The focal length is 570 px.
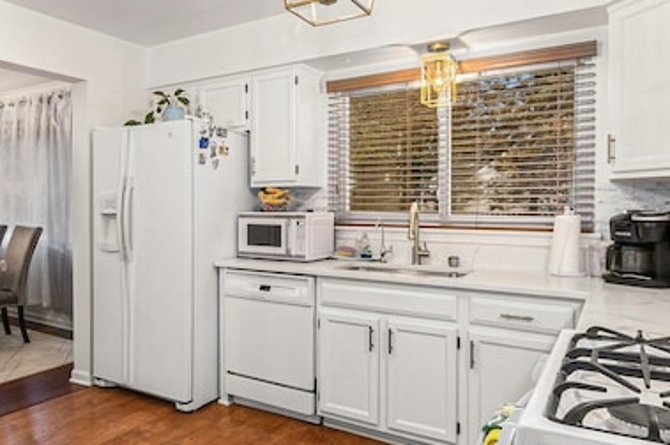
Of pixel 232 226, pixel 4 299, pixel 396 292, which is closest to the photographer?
pixel 396 292

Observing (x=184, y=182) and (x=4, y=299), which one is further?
(x=4, y=299)

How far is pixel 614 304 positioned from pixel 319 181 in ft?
6.52

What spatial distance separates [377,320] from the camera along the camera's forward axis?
2.95 metres

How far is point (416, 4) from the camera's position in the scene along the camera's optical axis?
3.22 metres

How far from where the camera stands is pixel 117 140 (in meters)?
3.49

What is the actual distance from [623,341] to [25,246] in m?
4.57

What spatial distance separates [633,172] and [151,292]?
2.59m

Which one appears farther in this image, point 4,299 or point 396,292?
point 4,299

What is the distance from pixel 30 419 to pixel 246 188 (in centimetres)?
194

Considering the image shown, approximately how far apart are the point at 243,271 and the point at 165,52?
6.10ft

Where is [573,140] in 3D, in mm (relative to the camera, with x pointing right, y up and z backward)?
(1213, 427, -3205)

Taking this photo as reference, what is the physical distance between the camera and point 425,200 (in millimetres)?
3546

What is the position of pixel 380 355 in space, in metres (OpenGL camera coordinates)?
(0.22, -0.68, -2.95)

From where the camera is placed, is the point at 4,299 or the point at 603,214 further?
the point at 4,299

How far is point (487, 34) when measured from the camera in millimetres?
3183

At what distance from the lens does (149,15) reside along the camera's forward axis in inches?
137

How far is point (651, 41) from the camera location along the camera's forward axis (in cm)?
261

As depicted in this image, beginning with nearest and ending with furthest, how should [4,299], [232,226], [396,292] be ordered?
[396,292] < [232,226] < [4,299]

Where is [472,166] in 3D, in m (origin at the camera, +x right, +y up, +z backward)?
(0.77, 0.32, -3.43)

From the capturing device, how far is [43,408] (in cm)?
318

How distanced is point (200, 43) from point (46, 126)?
228 cm

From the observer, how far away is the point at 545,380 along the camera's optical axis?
122cm
